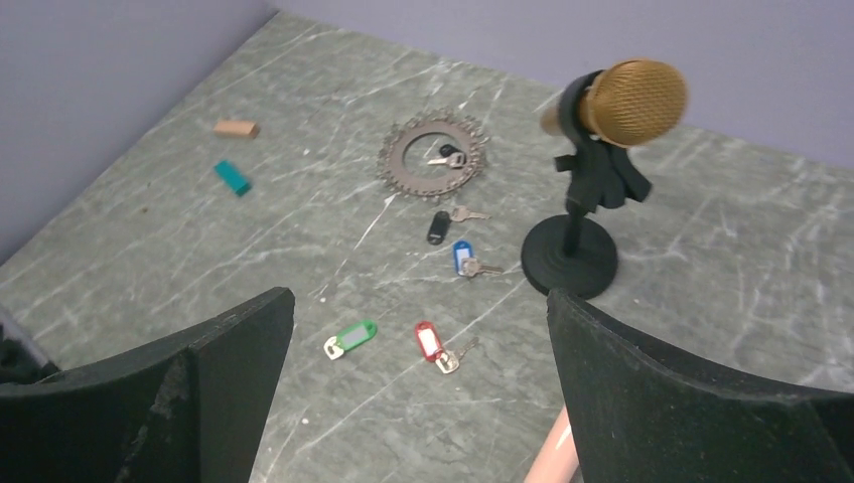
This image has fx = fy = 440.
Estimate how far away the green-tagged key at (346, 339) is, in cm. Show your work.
Physical size ≈ 6.7 cm
Edges: (325, 353), (375, 323)
Apparent size = sqrt((375 - 325)^2 + (353 - 323)^2) = 58 px
Distance = focal length * physical size / apparent size = 440 * 6.7 / 58 = 50.8 cm
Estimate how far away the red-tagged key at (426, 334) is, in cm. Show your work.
Physical size ≈ 4.7 cm
Edges: (421, 321), (436, 358)
Apparent size = sqrt((436 - 421)^2 + (358 - 321)^2) = 40 px
Distance = focal length * physical size / apparent size = 440 * 4.7 / 40 = 51.7 cm
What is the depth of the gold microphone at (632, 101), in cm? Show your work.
Physical size ≈ 4.5 cm
Edges: (615, 66), (651, 139)
Apparent size = sqrt((651 - 615)^2 + (139 - 66)^2) = 81 px
Distance = focal length * physical size / apparent size = 440 * 4.5 / 81 = 24.4 cm
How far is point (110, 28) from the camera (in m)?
0.712
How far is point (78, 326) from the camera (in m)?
0.598
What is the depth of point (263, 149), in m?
0.707
